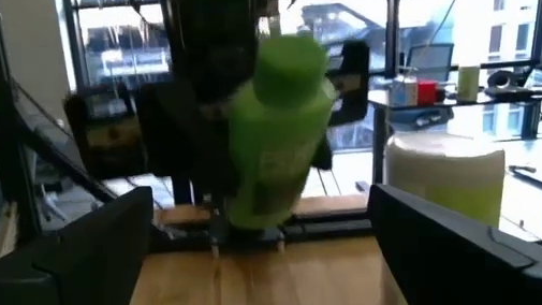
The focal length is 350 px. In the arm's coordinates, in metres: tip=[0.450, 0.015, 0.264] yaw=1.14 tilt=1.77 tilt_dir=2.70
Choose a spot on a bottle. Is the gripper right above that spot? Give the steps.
Bottle: pixel (280, 138)
Spot straight below the gripper: (267, 195)
Offset right in the picture: about 0.007 m
Offset up in the picture: about 0.010 m
Picture right, in the arm's axes = (cos(yaw), sin(yaw)) = (cos(1.14), sin(1.14)) = (0.418, 0.909)
Picture up, in the arm's axes = (-sin(yaw), cos(yaw)) = (-0.909, 0.418)
Move = offset right * picture right + offset up * picture up = 0.007 * (0.418, 0.909) + 0.010 * (-0.909, 0.418) = (-0.006, 0.011) m
Goal = tip + move = (0.450, 0.015) + (-0.006, 0.011) = (0.444, 0.026) m
Length of the move = sqrt((-0.006)^2 + 0.011^2) = 0.013 m
Lined up (within 0.02 m)? 0.013 < 0.02, so yes
